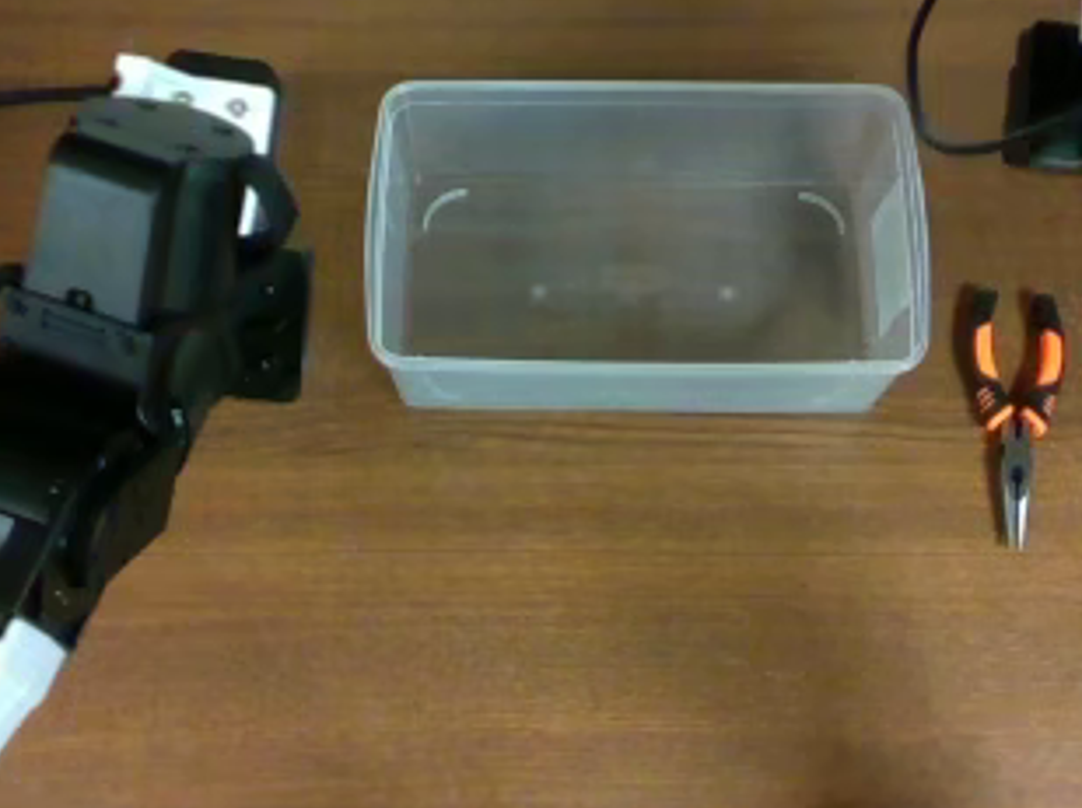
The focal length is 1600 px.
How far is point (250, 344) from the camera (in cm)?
62.0
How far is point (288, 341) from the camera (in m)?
0.620
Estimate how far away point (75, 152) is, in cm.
46.9
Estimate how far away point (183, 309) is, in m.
0.505
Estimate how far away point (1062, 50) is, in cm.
76.6
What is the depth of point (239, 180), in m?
0.502
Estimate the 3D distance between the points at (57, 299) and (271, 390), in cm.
15.3
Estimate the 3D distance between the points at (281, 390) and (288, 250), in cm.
5.8
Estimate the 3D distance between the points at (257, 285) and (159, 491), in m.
0.142
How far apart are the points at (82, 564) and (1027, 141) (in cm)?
50.1
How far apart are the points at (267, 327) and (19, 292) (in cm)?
14.2
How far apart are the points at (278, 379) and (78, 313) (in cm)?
14.9
